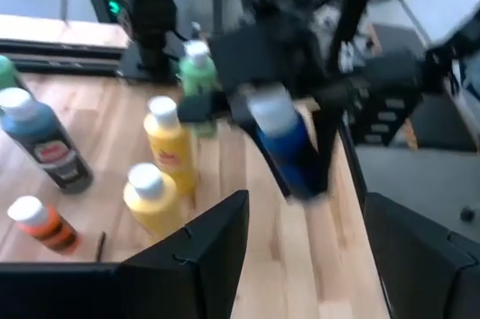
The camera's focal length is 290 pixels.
[request] Estimate the blue bottle at <282, 132>'s real width, not how big it looks in the image. No need to be exact. Write numbers in words.
[reply] Three centimetres.
[request] How far away does the blue bottle at <282, 132> sit from the point where this was shot? No need to be exact. Write numbers in words.
[reply] Nineteen centimetres.
[request] Where along the depth axis is the white cap at <271, 106>, counting from the camera? No need to be exact. Write numbers in words.
[reply] Eighteen centimetres.
